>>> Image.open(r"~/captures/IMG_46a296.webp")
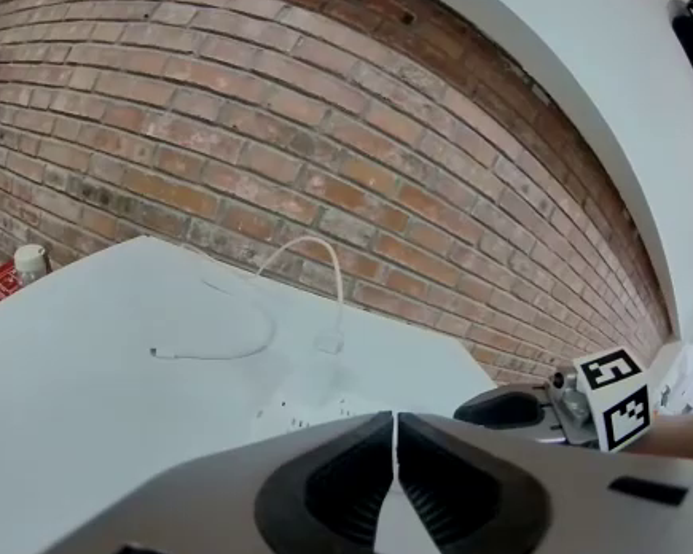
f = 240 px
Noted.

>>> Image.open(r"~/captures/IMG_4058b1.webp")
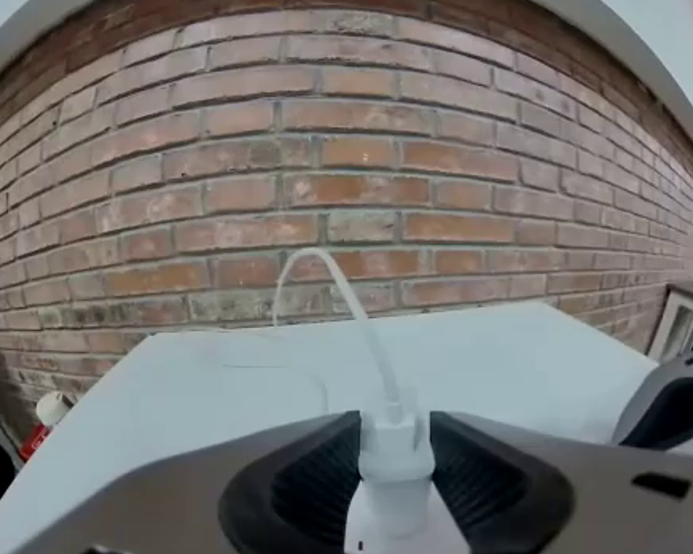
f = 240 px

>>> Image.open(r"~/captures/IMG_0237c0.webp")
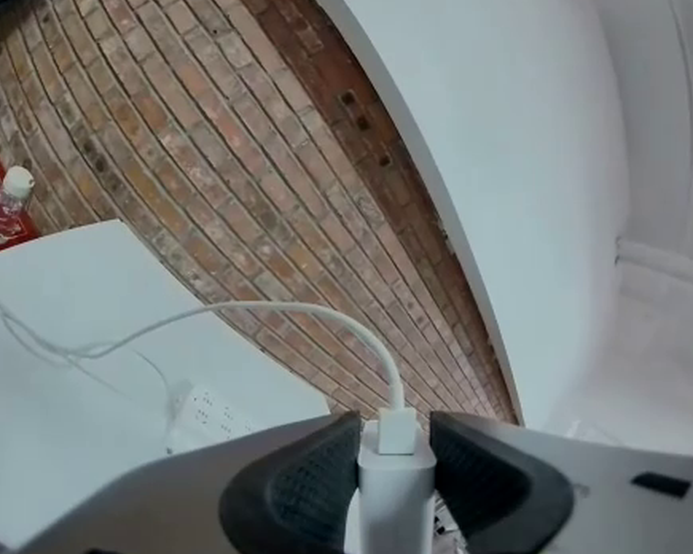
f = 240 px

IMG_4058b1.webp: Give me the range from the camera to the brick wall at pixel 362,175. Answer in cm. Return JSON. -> {"estimate_cm": 36.7}
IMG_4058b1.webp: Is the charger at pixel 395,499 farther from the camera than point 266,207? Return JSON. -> {"estimate": false}
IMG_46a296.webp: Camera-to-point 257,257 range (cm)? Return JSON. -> {"estimate_cm": 50.4}
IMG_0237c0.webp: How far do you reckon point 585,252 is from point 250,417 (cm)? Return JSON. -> {"estimate_cm": 167.3}
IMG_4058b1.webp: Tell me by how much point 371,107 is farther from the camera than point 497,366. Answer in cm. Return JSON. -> {"estimate_cm": 9.4}
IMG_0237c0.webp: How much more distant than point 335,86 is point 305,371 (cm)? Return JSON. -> {"estimate_cm": 21.6}
